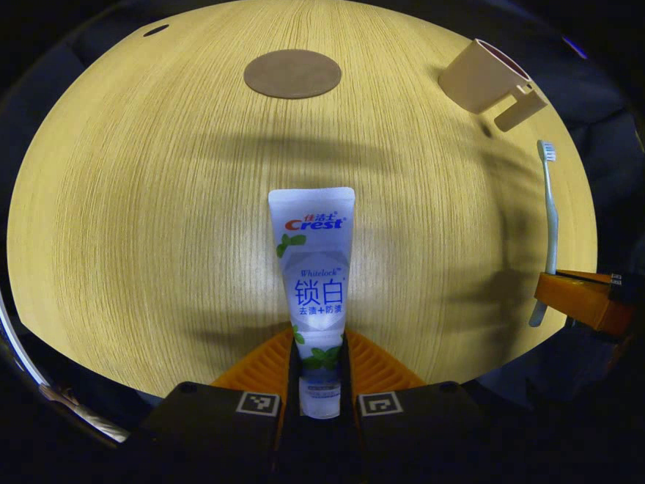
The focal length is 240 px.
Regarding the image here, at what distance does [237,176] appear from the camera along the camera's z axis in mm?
161

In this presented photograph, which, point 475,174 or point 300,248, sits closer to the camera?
point 300,248

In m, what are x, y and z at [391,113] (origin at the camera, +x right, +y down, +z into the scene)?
(0.065, -0.139, 0.186)

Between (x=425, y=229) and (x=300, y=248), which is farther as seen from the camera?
(x=425, y=229)

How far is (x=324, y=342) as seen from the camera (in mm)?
117

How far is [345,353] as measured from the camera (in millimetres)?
112

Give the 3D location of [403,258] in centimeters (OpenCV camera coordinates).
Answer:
(6.5, 1.5, 18.0)

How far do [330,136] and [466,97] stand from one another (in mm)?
185

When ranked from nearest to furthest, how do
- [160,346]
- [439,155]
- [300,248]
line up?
[300,248]
[160,346]
[439,155]

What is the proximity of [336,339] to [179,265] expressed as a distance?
12.6 centimetres

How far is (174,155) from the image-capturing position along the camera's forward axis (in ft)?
0.50

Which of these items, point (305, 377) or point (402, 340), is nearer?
point (305, 377)

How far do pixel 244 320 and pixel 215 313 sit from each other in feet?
0.08

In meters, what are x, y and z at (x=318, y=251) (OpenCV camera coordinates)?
(-0.002, 0.005, 0.110)

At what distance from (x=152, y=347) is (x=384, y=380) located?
0.19 meters

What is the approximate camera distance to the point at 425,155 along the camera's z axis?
0.19 metres

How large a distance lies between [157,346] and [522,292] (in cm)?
39.9

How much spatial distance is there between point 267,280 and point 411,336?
0.13 meters

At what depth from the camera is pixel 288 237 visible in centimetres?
10.9

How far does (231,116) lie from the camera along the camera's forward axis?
0.16m

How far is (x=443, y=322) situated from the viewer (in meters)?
0.18

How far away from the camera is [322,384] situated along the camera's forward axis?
12.1 centimetres

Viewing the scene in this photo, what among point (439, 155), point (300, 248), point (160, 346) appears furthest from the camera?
point (439, 155)
